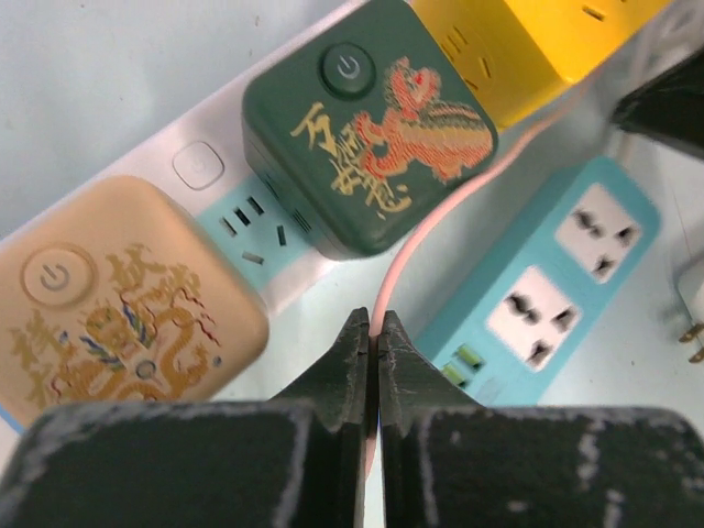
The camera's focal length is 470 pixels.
Q1. How much distance separates the camera from the white power strip @ x=164, y=165, in millimeters?
A1. From the lens, the white power strip @ x=164, y=165 is about 173mm away.

Q2. How much distance separates the camera from point x=337, y=158, in millimeters?
A2. From the lens, point x=337, y=158 is about 123mm away.

Q3. How much distance separates the camera from the green cube @ x=373, y=121, in millimeters?
A3. From the lens, the green cube @ x=373, y=121 is about 125mm away.

Q4. How much distance separates the camera from the beige cube @ x=98, y=304, in millimeters?
A4. From the lens, the beige cube @ x=98, y=304 is about 111mm away.

Q5. How much distance separates the camera from point x=206, y=40, in millimeters?
A5. From the lens, point x=206, y=40 is about 205mm away.

Q6. How much distance separates the camera from point x=270, y=90, in millimeters?
A6. From the lens, point x=270, y=90 is about 121mm away.

Q7. Depth reading at the teal power strip @ x=560, y=286, in millimeters?
A7. The depth of the teal power strip @ x=560, y=286 is 197mm.

Q8. distance from the white power strip @ x=164, y=165 to point x=337, y=158, in millimeters?
A8. The segment joining the white power strip @ x=164, y=165 and point x=337, y=158 has a length of 81mm.

